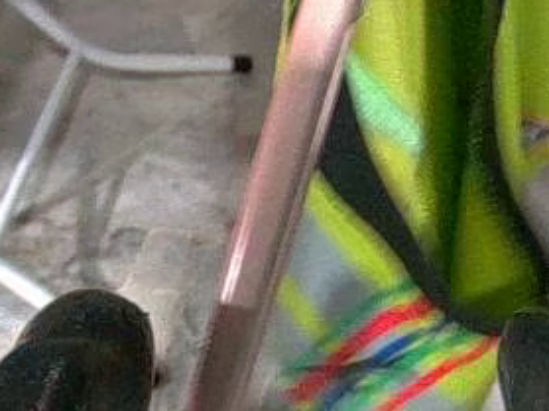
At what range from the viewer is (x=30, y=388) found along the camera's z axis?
0.228ft

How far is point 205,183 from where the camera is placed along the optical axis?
43.59 inches

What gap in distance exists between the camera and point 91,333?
8.1 centimetres

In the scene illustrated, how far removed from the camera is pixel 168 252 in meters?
1.05

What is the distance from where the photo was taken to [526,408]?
9.0cm

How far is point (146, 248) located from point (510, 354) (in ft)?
3.26

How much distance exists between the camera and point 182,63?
1181 millimetres

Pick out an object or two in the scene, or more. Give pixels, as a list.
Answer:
- pink bar (292,152)

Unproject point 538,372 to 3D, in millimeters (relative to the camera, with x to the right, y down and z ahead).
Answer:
(29, 19, 87)

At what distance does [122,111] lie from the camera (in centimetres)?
122.9

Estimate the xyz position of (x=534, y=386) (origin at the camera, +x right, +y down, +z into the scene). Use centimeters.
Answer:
(2.9, 2.0, 8.8)

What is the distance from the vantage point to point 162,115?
120.3 cm
